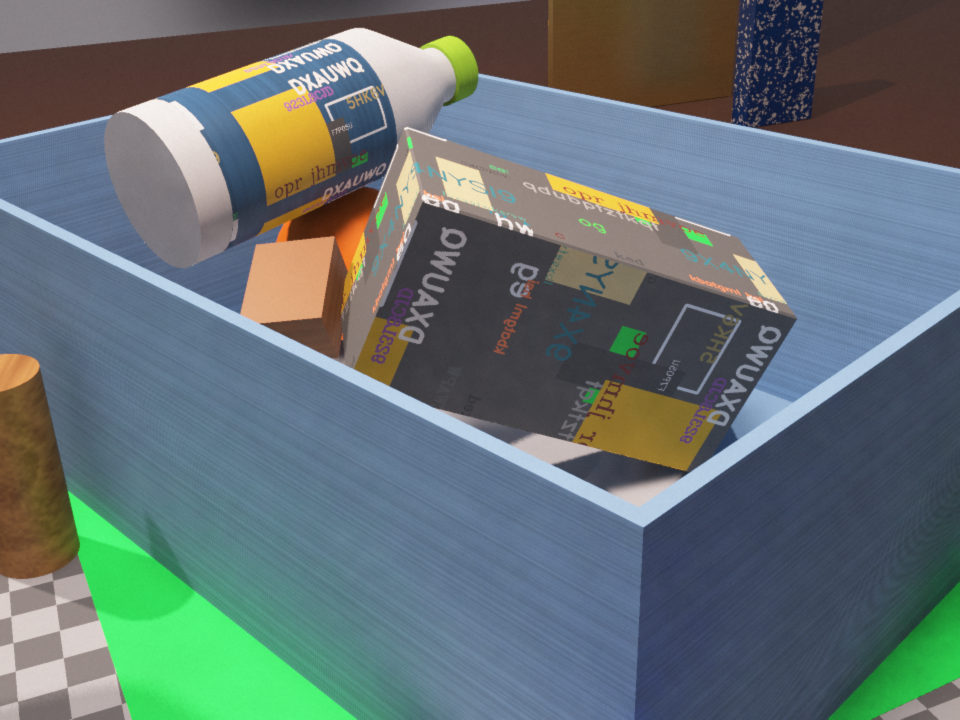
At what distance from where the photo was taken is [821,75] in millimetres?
3702

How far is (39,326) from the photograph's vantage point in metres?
0.419

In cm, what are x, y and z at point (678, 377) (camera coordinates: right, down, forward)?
(7.0, 0.6, 39.8)

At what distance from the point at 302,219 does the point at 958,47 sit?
4086 mm

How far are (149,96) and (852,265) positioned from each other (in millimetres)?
3556

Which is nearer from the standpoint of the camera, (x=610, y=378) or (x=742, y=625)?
(x=742, y=625)

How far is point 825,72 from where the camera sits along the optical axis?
373.8 centimetres

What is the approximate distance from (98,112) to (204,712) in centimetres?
347.3

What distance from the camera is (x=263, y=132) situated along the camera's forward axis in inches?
17.33

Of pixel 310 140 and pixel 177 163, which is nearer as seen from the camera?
pixel 177 163

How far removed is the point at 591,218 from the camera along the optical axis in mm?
392

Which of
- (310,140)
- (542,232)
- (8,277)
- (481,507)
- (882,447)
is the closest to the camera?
(481,507)

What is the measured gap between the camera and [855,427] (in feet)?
0.930

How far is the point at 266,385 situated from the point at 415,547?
64 mm

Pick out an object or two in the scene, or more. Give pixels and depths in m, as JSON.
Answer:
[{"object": "block", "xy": [299, 292], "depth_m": 0.402}]

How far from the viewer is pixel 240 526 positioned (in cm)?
35.4

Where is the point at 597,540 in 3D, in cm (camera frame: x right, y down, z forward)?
(2.4, 3.7, 23.3)

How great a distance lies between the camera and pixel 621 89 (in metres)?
3.323
